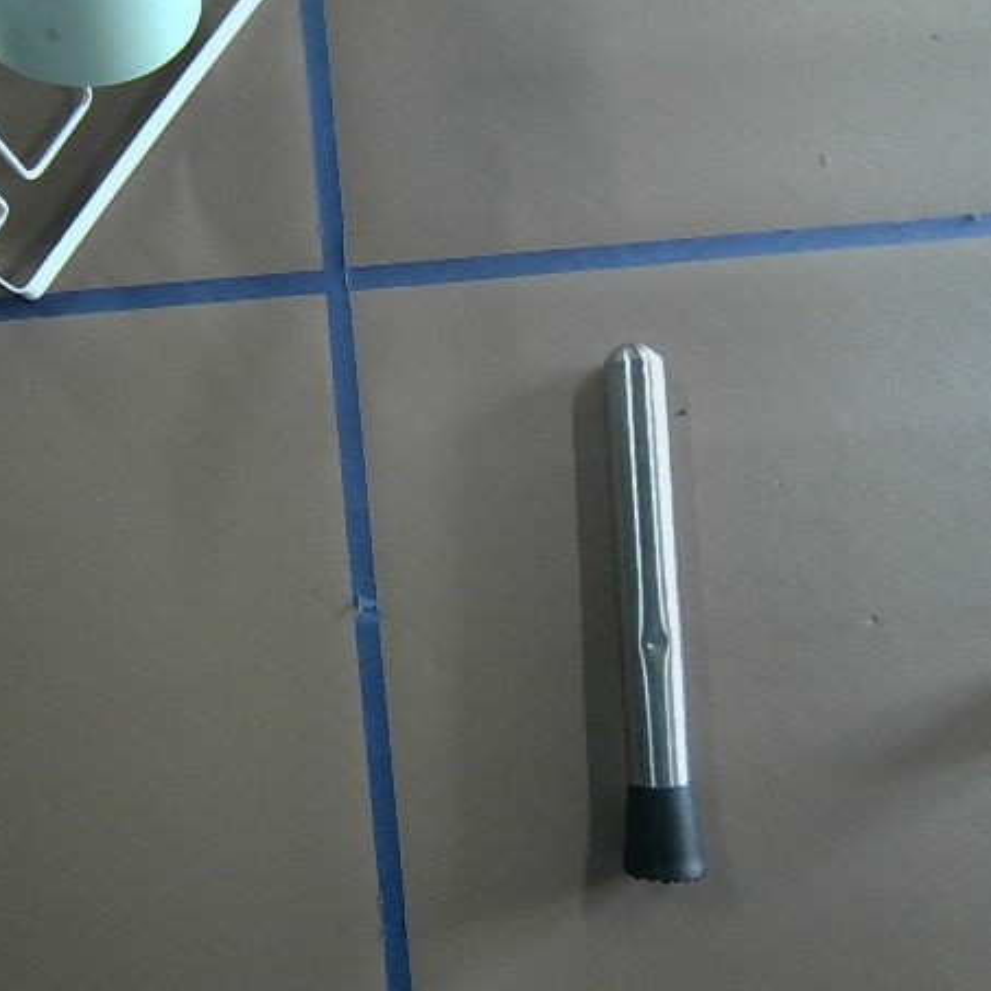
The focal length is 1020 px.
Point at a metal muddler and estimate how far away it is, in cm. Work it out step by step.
Location: (661, 817)
Edge pixels: (645, 345), (665, 881)
Span in pixels = √((665 − 645)² + (881 − 345)²) = 536 px
Actual span ≈ 20.7 cm
Depth = focal length × actual span / span in pixels = 1020 × 20.7 / 536 = 39.4 cm
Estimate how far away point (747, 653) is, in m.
0.415
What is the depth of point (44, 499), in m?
0.410
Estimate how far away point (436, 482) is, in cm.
41.5
